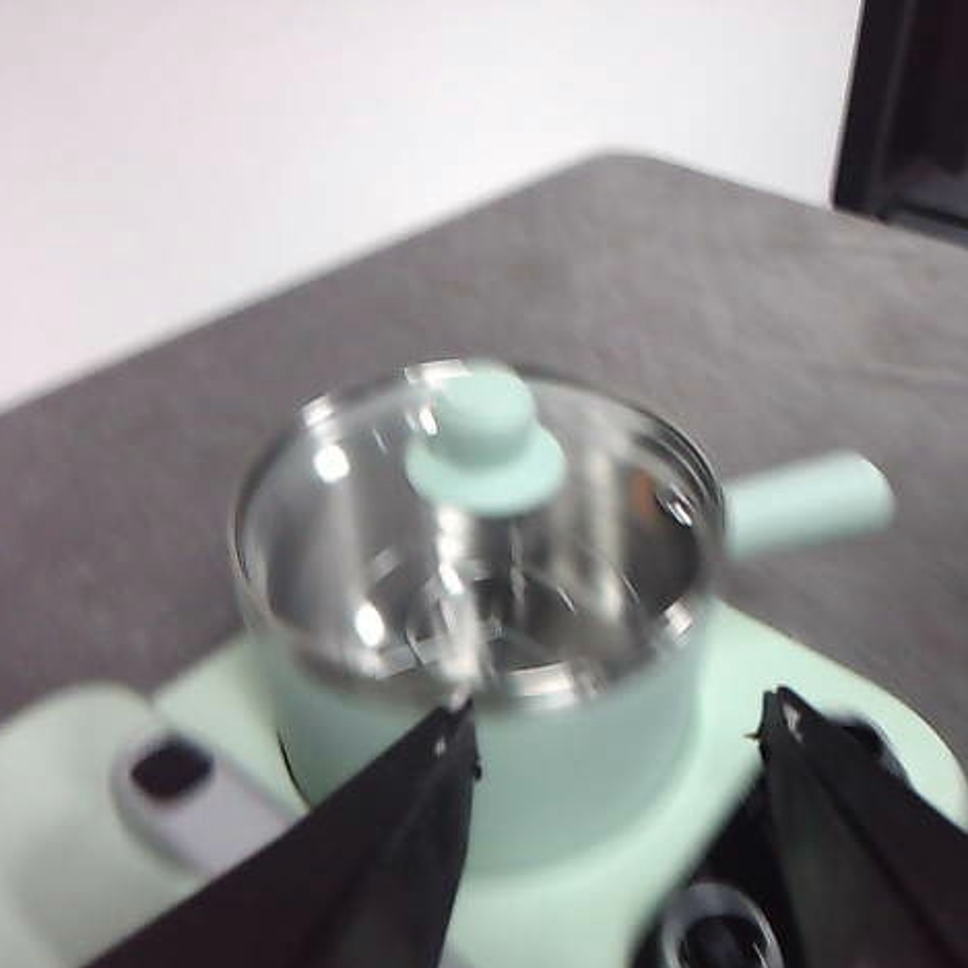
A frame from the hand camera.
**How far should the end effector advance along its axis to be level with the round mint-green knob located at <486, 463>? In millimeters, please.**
Roughly 165 millimetres ahead of the tips.

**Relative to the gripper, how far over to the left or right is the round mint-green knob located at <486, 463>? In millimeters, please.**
Roughly 43 millimetres to the left.

